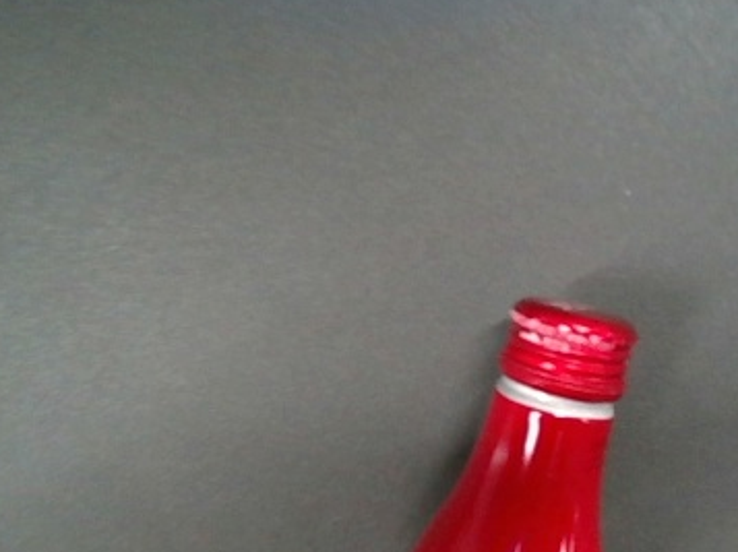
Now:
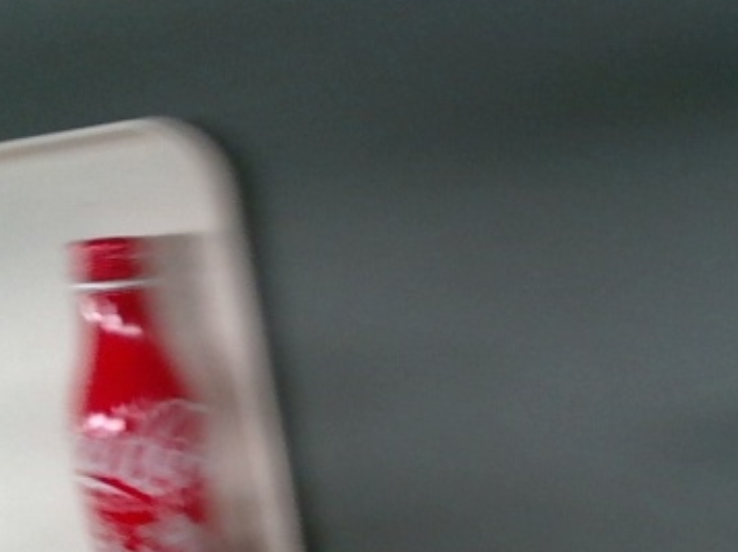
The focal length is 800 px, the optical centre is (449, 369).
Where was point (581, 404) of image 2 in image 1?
[178, 382]
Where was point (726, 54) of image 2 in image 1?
out of view
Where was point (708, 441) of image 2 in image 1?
[399, 378]
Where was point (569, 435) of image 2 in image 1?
[180, 439]
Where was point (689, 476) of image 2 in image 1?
[392, 445]
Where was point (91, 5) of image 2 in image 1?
out of view
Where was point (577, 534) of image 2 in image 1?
out of view
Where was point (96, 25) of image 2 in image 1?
out of view
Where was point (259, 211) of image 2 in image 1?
out of view
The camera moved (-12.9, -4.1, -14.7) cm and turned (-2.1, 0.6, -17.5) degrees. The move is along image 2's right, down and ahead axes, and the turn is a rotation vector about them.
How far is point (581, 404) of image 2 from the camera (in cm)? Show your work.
Same point in image 1: (178, 382)
Lens distortion: small
With the camera's turn undone = (178, 382) rotated by (2.1, -0.6, 17.5) degrees = (181, 269)
Parallax in x = 181 − 581 = -400 px
Pixels from centre = 181 − 449 = -268 px
Depth = (focal length × move right − pixels from centre × move ahead) / parallax = (800 × (-12.9) − (-268) × (-14.7)) / (-400) = (-10320 − 3939.6) / (-400) = -14259.6 / (-400) = 35.6 cm
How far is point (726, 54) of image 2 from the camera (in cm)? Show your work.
Same point in image 1: out of view, so can't triangulate
Depth by eye ≈ 32.1 cm
